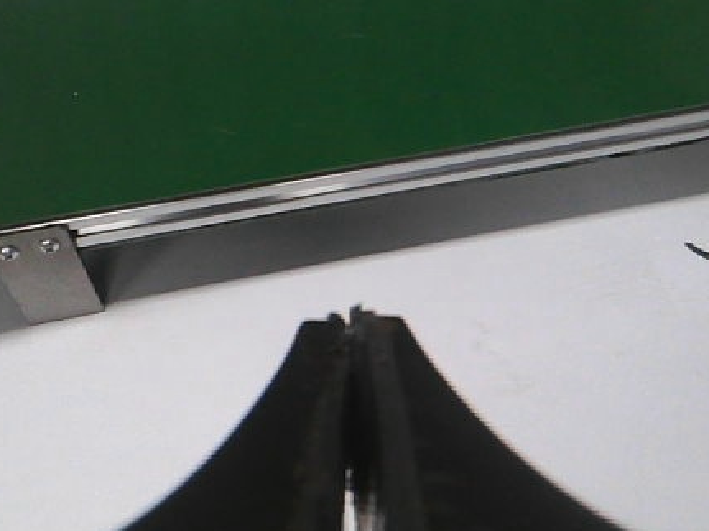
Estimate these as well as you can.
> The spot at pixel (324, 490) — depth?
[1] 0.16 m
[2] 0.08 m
[2] 0.08 m
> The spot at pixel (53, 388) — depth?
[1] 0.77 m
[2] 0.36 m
[2] 0.36 m
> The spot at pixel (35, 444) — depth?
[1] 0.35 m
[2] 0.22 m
[1] 0.35 m
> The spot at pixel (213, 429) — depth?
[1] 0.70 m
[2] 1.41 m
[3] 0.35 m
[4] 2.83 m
[3] 0.35 m
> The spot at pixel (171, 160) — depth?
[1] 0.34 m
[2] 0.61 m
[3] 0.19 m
[1] 0.34 m
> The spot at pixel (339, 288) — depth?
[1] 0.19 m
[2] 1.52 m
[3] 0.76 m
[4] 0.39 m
[4] 0.39 m
